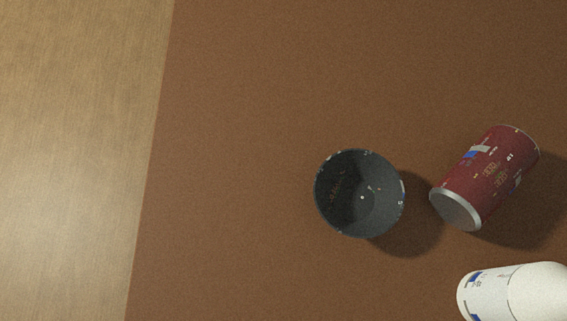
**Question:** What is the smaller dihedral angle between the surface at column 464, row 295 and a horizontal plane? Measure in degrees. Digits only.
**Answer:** 90

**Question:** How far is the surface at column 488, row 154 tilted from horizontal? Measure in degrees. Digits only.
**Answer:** 32

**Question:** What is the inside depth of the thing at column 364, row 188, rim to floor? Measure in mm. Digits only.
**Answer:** 34

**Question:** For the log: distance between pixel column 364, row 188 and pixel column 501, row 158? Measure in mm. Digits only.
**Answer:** 153

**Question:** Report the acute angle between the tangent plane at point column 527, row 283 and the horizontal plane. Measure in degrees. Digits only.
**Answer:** 60

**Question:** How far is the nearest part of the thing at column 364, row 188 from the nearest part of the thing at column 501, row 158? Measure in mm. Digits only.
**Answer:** 34

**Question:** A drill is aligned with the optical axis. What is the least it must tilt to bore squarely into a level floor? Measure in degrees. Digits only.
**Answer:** 19

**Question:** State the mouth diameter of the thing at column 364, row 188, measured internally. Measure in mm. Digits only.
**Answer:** 99

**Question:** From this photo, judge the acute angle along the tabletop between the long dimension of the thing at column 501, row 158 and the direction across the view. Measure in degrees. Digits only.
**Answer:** 44

